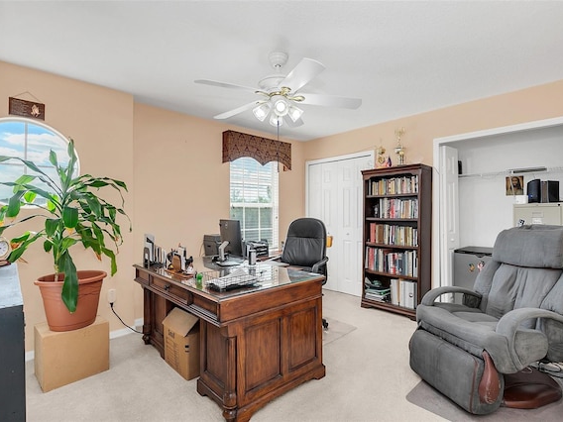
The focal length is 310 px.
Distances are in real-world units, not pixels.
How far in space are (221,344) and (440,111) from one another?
136 inches

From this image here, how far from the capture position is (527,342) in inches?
72.0

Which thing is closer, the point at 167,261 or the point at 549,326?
the point at 549,326

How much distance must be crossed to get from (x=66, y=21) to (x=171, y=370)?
8.49ft

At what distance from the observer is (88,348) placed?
2.38 m

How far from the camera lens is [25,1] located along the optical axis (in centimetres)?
183

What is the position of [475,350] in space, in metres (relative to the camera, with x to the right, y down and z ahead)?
(1.21, 0.87, 1.88)

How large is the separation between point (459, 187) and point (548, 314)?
7.70ft

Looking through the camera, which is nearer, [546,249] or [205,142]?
[546,249]

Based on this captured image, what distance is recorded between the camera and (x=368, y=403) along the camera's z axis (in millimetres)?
2013

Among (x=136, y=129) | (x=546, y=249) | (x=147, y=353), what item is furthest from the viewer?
(x=136, y=129)

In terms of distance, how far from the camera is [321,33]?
208cm

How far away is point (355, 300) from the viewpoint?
4342 mm

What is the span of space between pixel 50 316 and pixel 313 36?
2739 mm

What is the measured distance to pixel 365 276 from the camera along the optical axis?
13.4 ft

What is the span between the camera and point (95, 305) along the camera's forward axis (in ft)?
8.00

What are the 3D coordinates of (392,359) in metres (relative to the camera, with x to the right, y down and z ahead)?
(0.95, 1.27, 2.60)

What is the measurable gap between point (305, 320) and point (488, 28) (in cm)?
235

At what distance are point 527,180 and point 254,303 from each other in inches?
135

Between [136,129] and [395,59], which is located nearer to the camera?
[395,59]

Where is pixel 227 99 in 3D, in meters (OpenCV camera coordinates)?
(-0.58, -1.20, 3.32)

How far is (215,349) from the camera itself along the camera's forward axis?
2010 millimetres

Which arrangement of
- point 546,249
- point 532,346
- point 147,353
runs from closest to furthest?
point 532,346, point 546,249, point 147,353
